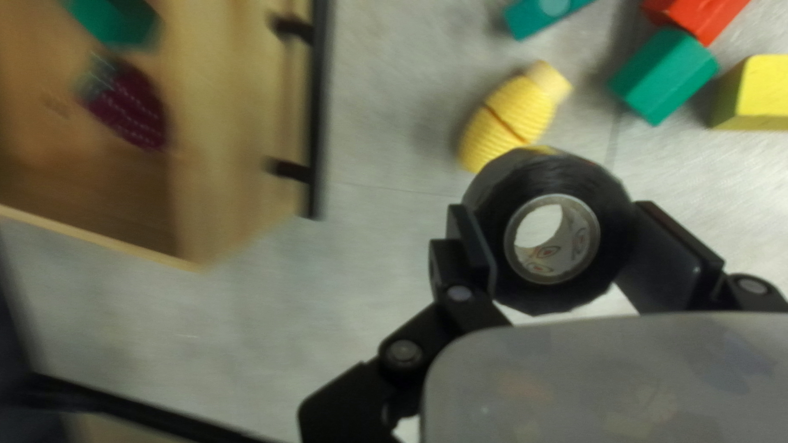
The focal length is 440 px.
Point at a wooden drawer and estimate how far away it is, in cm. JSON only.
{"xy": [223, 65], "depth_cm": 20.3}
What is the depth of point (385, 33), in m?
0.294
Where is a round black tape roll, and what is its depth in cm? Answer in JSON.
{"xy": [556, 274], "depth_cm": 15.3}
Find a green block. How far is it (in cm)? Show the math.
Location: (671, 67)
Opposite edges: (639, 49), (688, 98)
Apparent size = √((688 - 639)² + (98 - 49)²) = 69 px
Real size ≈ 3.6 cm
Distance = focal length · real size / apparent size = 440 · 3.6 / 69 = 23.0 cm
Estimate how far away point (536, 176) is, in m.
0.147
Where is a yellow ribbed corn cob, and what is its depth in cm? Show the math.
Location: (510, 122)
Opposite edges: (465, 166), (559, 72)
Apparent size = √((559 - 465)² + (166 - 72)²) = 133 px
Real size ≈ 7.6 cm
Distance = focal length · real size / apparent size = 440 · 7.6 / 133 = 25.1 cm
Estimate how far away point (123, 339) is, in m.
0.489
